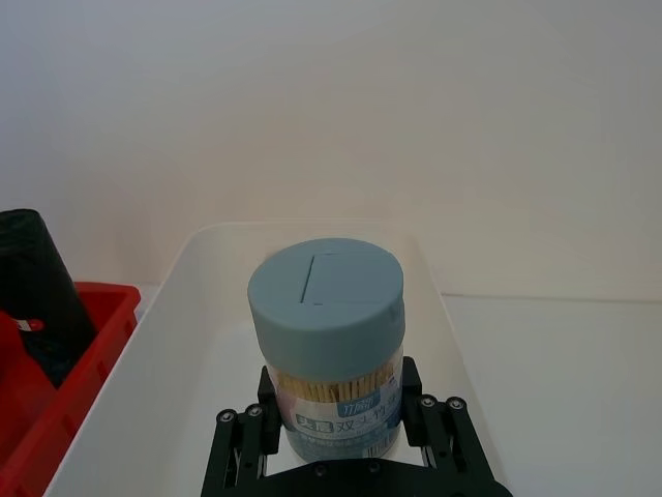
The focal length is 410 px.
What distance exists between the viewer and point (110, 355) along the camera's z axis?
318mm

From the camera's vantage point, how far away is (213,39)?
333 mm

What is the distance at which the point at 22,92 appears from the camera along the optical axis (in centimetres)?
36.7

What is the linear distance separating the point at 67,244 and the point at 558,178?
518 mm

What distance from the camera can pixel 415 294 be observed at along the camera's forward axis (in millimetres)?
328

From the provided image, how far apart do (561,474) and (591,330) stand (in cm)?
17.4

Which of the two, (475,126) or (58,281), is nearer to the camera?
(58,281)

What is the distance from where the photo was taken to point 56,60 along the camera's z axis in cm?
35.0

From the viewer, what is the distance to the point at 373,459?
112mm

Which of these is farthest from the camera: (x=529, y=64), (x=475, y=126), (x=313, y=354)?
(x=475, y=126)

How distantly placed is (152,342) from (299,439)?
0.17 metres

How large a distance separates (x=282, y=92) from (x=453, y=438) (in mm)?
306

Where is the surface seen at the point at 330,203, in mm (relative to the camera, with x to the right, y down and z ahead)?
(1, -45, 407)

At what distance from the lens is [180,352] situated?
31.2cm

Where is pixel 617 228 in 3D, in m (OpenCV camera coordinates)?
(0.282, -0.020, 0.396)

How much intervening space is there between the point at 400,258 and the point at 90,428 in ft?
0.83

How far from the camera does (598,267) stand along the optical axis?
0.42 metres

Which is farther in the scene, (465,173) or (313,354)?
(465,173)

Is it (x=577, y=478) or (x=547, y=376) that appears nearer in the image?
(x=577, y=478)

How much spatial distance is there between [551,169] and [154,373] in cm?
36.9

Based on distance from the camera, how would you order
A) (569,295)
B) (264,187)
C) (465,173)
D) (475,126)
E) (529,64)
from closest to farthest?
(529,64)
(475,126)
(465,173)
(264,187)
(569,295)

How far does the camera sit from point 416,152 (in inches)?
14.63

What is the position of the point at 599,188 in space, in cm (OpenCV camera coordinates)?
(25.1, -5.6, 37.6)
